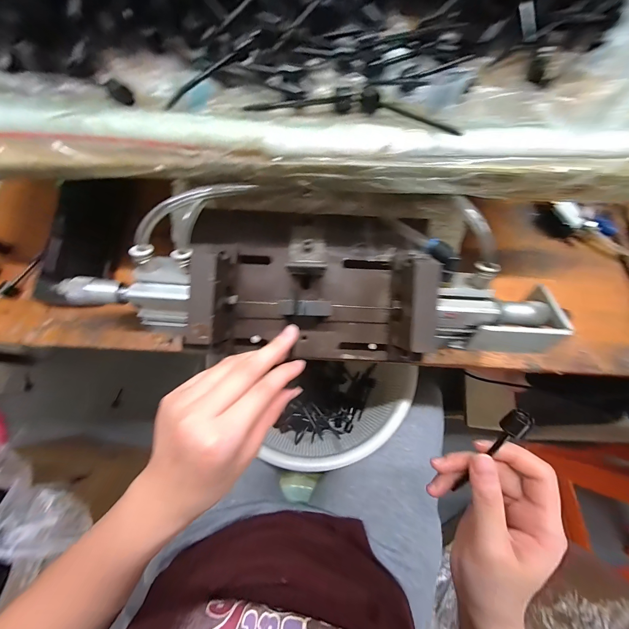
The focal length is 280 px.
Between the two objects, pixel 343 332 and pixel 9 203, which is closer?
pixel 343 332

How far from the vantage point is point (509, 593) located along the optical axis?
174 millimetres

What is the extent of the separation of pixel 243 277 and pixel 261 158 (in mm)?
117

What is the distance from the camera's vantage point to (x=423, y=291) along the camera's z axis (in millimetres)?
213

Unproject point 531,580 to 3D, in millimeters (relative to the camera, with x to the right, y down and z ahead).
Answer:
(138, 169, 176)

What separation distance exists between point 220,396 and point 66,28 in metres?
0.306

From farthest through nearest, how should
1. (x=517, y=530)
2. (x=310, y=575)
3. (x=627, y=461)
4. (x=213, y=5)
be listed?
1. (x=627, y=461)
2. (x=310, y=575)
3. (x=213, y=5)
4. (x=517, y=530)

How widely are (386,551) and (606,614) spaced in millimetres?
451

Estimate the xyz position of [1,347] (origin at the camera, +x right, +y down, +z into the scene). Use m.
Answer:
(-1.011, 0.107, 0.891)

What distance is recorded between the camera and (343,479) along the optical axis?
417mm

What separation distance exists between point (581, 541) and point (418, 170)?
1101mm

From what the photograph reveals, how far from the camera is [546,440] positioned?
0.819 metres

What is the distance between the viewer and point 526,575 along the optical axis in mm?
176

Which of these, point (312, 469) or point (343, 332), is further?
point (312, 469)

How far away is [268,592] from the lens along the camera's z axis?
0.260 m

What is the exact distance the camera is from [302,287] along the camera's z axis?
0.285 m

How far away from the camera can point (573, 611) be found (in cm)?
46.7

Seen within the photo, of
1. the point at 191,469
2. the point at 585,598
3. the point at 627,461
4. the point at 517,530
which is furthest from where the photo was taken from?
the point at 627,461

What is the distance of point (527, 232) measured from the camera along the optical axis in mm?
339

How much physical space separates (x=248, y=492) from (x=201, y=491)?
27.1 centimetres

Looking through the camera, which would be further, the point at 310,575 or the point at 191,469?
the point at 310,575

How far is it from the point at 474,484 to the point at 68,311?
42.0 cm

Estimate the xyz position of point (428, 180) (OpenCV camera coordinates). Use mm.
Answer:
(87, -102, 211)
